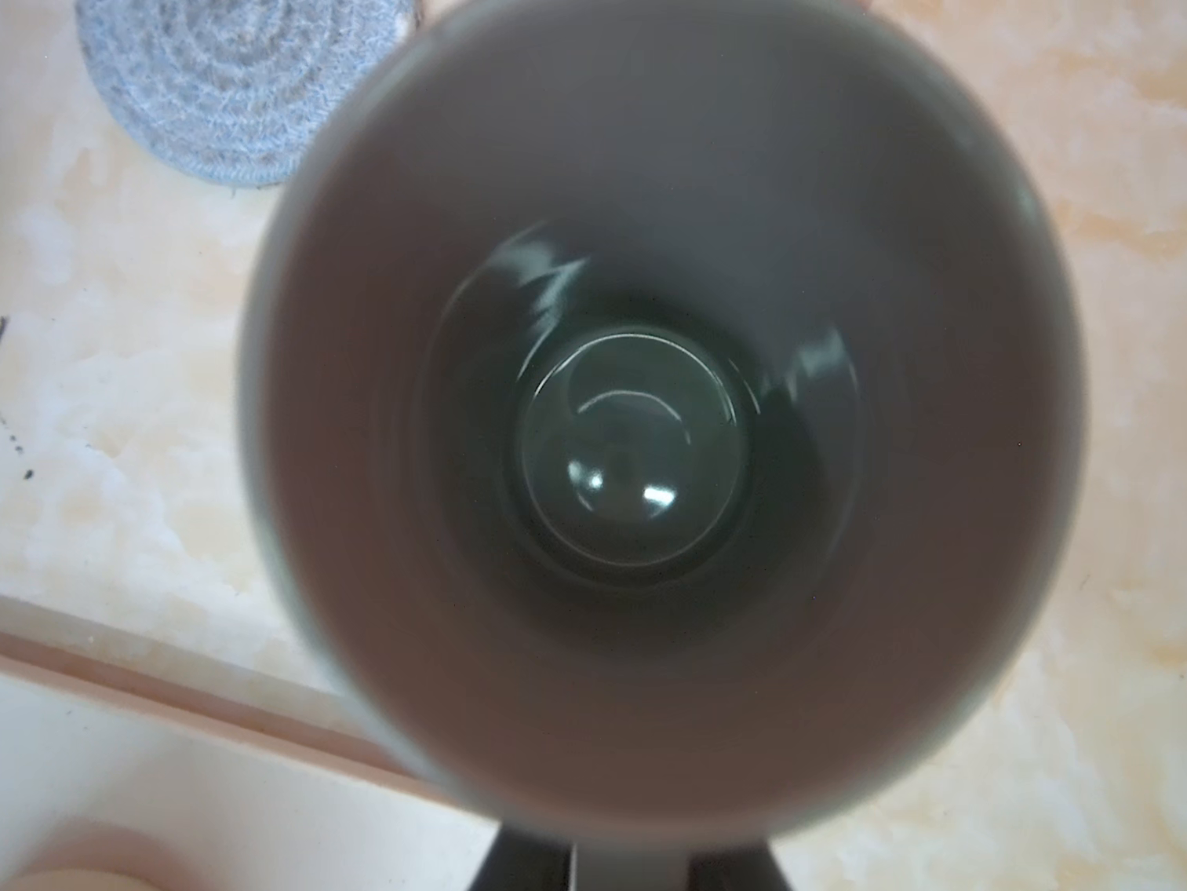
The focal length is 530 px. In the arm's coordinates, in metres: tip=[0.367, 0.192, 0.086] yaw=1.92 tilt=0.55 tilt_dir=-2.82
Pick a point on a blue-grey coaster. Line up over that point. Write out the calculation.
Blue-grey coaster: pixel (221, 80)
Spot straight below the gripper: (613, 640)
Error right in the image ≈ -0.125 m
Error up in the image ≈ 0.163 m
Image right, in the arm's axes = (cos(yaw), sin(yaw)) = (cos(1.92), sin(1.92)) = (-0.342, 0.940)
Image up, in the arm's axes = (-sin(yaw), cos(yaw)) = (-0.940, -0.342)
Move = error right × image right + error up × image up = -0.125 × (-0.342, 0.940) + 0.163 × (-0.940, -0.342) = (-0.110, -0.173) m
New position = tip + move = (0.367, 0.192) + (-0.110, -0.173) = (0.257, 0.019) m
Length of the move = √((-0.110)² + (-0.173)²) = 0.205 m
Lined up already (within 0.02 m)? 0.205 ≥ 0.02, so no
